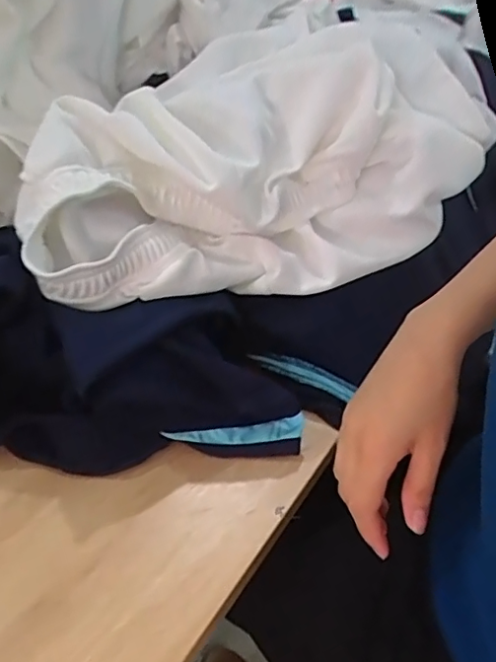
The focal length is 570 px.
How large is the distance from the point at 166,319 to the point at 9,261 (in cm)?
12.8

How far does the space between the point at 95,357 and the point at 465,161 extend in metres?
0.39

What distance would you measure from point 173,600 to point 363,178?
399 millimetres

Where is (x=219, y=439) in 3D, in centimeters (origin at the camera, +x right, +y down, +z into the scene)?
(-2.4, 9.0, 46.7)

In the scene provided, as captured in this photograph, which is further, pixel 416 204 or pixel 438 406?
pixel 416 204

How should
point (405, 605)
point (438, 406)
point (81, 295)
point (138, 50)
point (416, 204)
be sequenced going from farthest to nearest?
point (138, 50) → point (416, 204) → point (81, 295) → point (405, 605) → point (438, 406)

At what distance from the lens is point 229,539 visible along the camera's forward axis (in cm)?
41.1

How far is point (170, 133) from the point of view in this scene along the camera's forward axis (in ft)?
1.60

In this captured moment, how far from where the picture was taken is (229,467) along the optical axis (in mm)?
456

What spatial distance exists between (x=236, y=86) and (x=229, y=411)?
29.5 centimetres

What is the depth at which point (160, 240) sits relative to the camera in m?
0.48

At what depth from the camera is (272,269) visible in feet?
1.67

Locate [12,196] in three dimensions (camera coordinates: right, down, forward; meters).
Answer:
(-0.220, -0.125, 0.532)

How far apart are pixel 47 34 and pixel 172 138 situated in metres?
0.17

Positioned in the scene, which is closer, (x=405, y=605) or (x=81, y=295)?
(x=405, y=605)

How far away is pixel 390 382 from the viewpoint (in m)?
0.36

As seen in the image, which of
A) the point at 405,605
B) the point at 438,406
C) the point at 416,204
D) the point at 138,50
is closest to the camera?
the point at 438,406

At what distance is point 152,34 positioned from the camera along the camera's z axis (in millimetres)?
580

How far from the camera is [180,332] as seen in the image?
0.44 m

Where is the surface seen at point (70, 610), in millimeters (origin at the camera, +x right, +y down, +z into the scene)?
(-116, 182, 363)

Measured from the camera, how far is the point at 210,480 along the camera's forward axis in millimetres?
445

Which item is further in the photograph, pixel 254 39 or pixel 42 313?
pixel 254 39

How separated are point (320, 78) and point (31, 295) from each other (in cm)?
32.3
